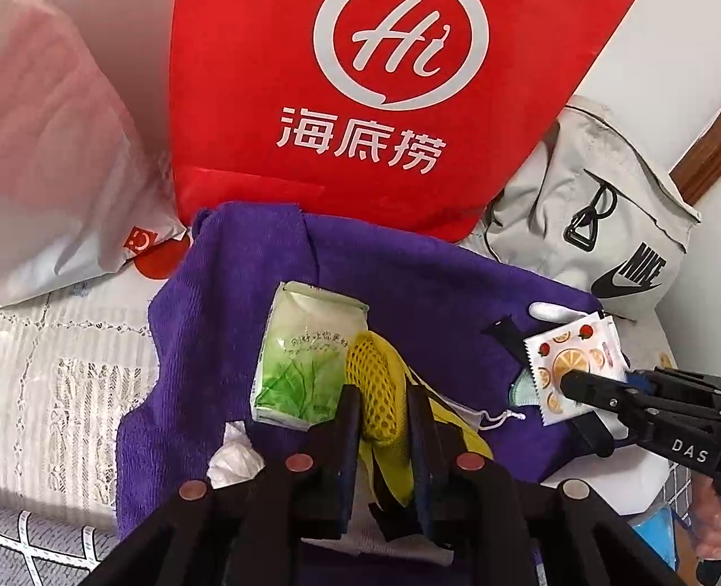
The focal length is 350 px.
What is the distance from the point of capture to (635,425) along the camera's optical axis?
0.406ft

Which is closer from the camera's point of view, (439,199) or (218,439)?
(218,439)

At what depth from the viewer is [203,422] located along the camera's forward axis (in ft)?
0.46

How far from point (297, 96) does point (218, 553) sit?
7.33 inches

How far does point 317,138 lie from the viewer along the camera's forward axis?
0.18 m

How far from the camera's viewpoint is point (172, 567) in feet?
0.13

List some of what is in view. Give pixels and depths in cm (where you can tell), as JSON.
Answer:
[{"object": "white plastic bag", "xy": [21, 141]}, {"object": "green tissue pack", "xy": [304, 361], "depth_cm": 16.8}, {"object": "fruit-print cover", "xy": [21, 367]}, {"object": "red paper bag", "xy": [389, 56], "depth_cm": 14.0}, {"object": "purple towel", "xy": [417, 277], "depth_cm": 24.5}]

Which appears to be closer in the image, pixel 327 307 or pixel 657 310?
pixel 327 307

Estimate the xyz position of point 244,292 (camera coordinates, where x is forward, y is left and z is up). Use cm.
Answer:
(19.0, 6.6, 0.1)

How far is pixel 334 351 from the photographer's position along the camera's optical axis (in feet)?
0.57

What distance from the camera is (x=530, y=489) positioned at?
0.204ft

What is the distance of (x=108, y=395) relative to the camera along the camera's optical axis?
0.15 meters

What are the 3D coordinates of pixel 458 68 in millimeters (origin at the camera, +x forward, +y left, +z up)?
(146, -48, 116)

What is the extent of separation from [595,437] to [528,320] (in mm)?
115

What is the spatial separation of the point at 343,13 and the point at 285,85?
47mm

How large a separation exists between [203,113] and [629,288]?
404mm

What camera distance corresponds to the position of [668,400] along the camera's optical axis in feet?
0.41

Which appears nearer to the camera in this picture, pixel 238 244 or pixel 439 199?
pixel 238 244
